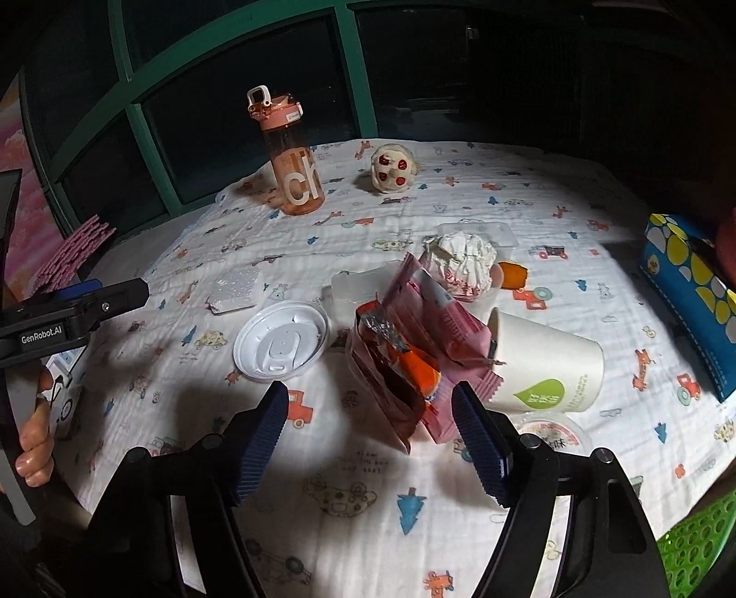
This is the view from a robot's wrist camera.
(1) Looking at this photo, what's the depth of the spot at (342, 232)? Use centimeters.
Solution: About 38.8 cm from the camera.
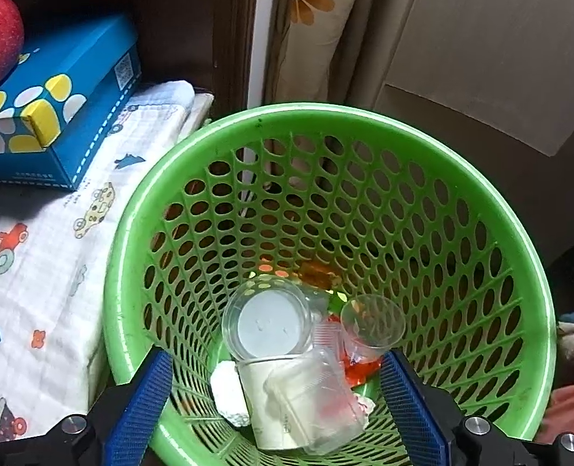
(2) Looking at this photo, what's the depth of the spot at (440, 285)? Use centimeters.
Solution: About 29.2 cm from the camera.
